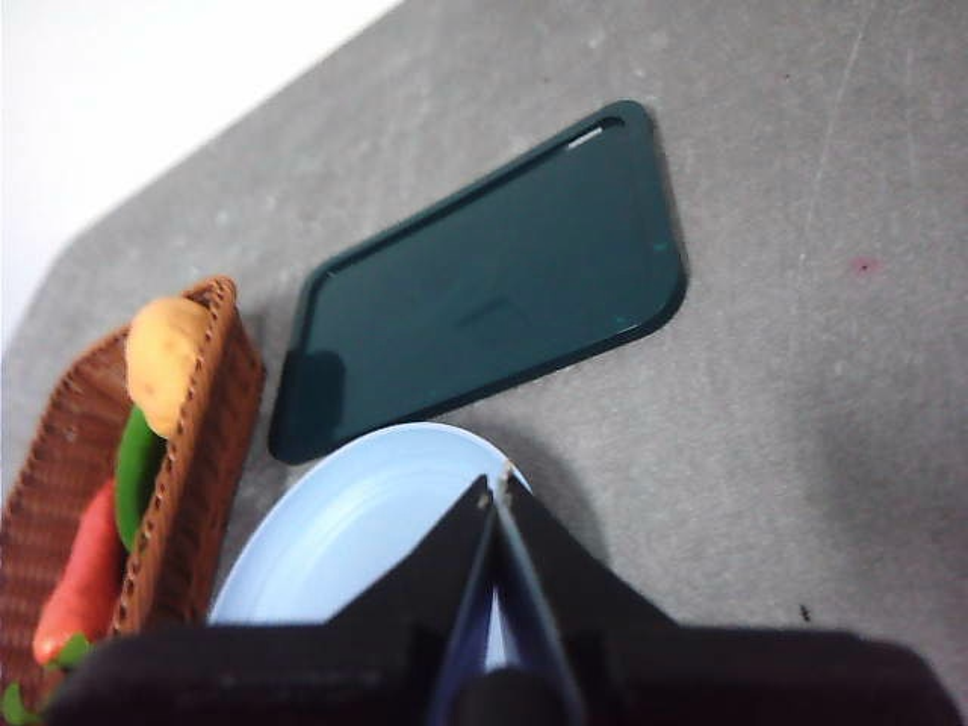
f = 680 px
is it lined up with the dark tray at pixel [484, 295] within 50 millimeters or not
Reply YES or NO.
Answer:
YES
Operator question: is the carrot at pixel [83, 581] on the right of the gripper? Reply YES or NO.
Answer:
NO
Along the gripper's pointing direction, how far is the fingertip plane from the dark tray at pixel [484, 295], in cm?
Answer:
about 25.7 centimeters
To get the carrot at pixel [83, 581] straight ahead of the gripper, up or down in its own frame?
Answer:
down
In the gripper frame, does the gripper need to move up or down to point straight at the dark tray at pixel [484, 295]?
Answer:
down
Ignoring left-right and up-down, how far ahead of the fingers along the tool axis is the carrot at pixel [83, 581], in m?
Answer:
about 0.219 meters
